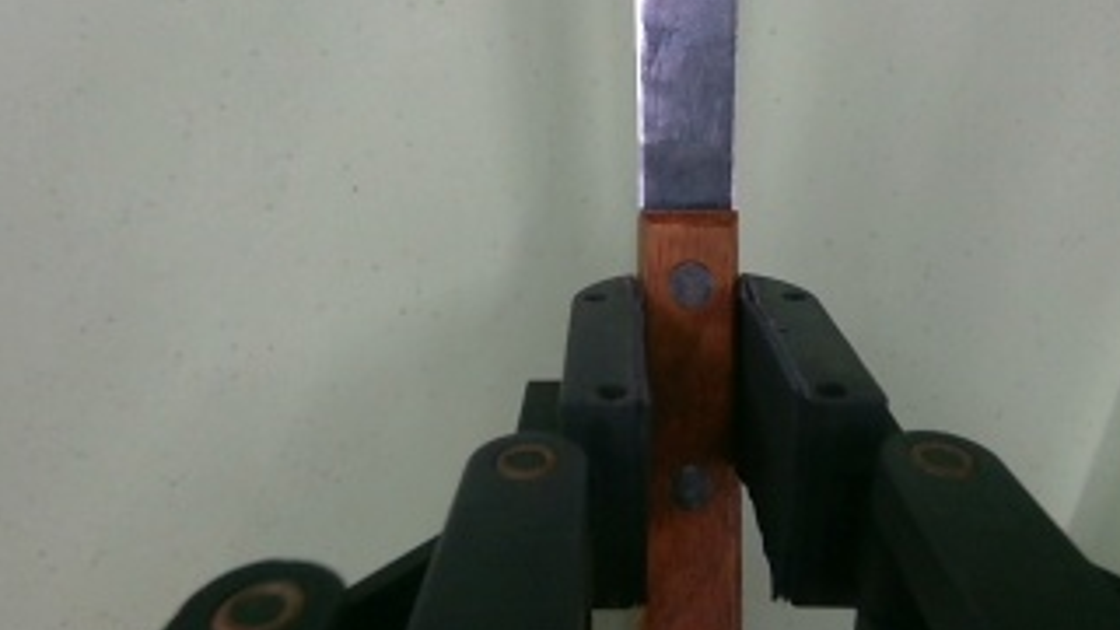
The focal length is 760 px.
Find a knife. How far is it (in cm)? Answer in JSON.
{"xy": [684, 540], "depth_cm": 9.2}
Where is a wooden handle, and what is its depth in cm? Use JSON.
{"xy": [684, 243], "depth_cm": 9.1}
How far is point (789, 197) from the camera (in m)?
0.139
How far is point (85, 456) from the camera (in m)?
0.113
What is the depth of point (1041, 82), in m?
0.151
